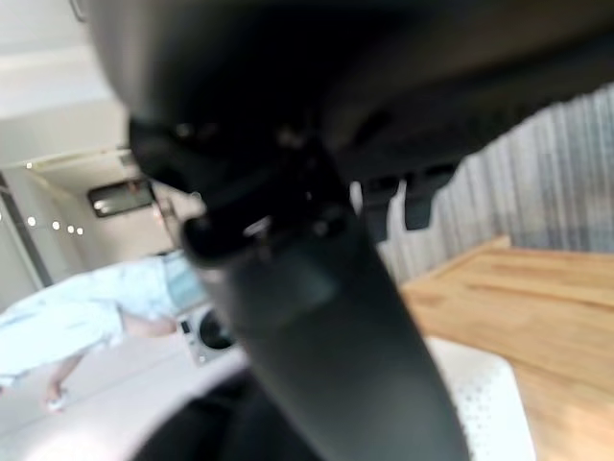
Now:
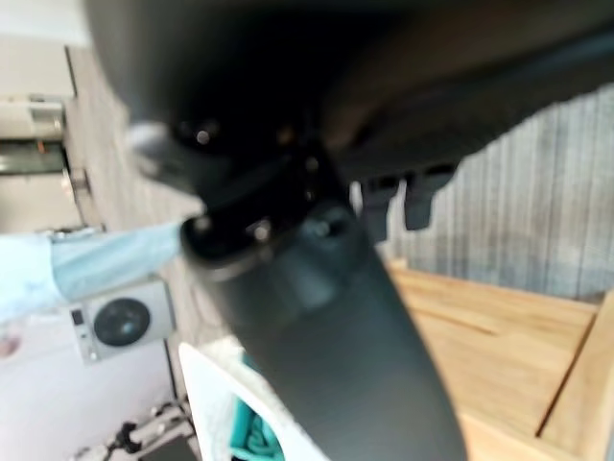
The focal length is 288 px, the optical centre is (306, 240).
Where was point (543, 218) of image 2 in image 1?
out of view
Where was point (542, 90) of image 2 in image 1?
on the gripper
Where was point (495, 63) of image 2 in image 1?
on the gripper
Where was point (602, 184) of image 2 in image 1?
out of view
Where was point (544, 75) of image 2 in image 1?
on the gripper
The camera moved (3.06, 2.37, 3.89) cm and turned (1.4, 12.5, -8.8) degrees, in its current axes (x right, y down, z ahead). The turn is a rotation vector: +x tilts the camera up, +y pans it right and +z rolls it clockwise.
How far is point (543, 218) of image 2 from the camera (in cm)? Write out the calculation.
In image 1: out of view, so can't triangulate
Depth ≈ 53.7 cm
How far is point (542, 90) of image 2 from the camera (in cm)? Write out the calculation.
In image 1: it moves with the camera, so can't triangulate
Depth ≈ 6.1 cm
